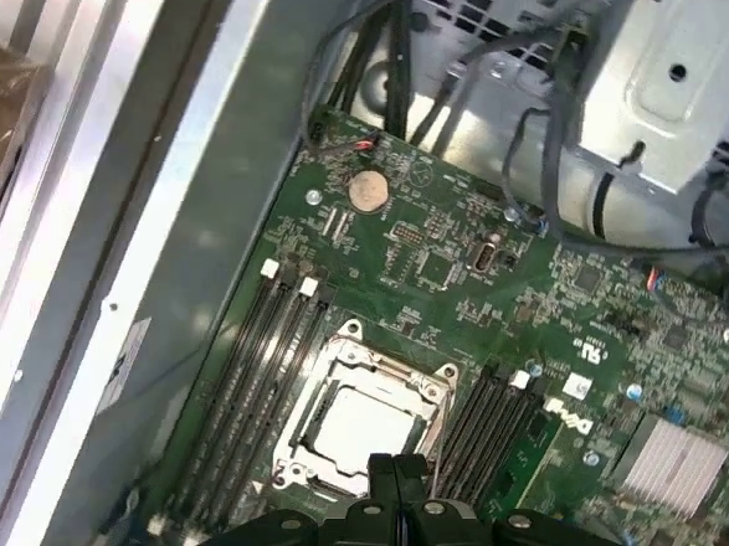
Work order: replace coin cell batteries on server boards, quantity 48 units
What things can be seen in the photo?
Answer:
Circuit board, processor, memory slots, battery, heatsink, cables, metal case, black gripper
Find the depth of the spot at pixel (x=487, y=457). Use cm. No need to be exact.
Answer:
26 centimeters
How far does the spot at pixel (x=378, y=343) lie from the point of view of this shot? Use cm. No need to be exact.
Answer:
26 centimeters
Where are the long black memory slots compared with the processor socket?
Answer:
The memory slots are next to the processor socket, on both sides of it.
The cpu located at (x=362, y=423) — depth? Use cm. No need to be exact.
Answer:
26 centimeters
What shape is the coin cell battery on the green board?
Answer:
Round
For this image, determine the depth of the spot at pixel (x=268, y=423). Use cm. No need to be exact.
Answer:
26 centimeters
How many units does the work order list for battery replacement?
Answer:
48 units
